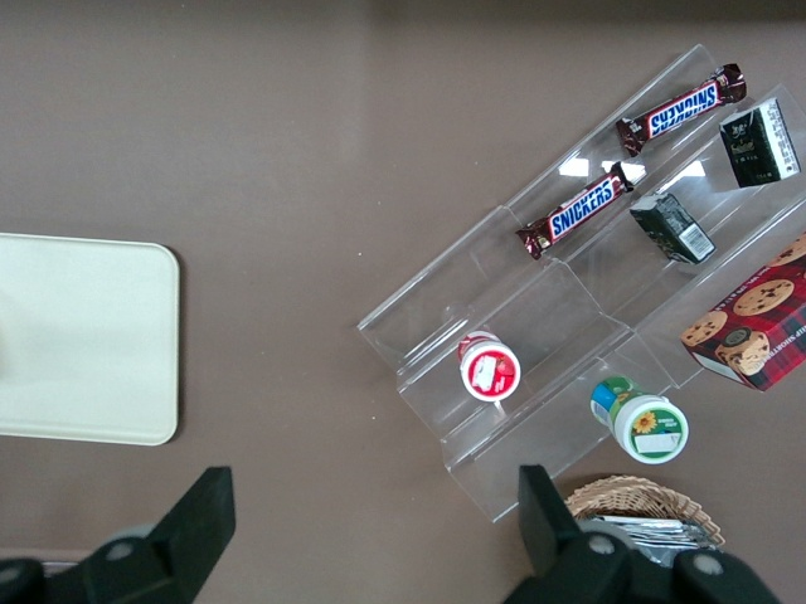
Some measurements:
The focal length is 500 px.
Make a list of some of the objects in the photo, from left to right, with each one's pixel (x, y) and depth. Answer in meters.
white round container: [490, 370], 0.408 m
chocolate bar: [542, 234], 0.523 m
clear plastic organizer: [603, 302], 0.598 m
wicker basket: [632, 496], 0.593 m
white round container: [651, 429], 0.372 m
chocolate bar: [661, 217], 0.480 m

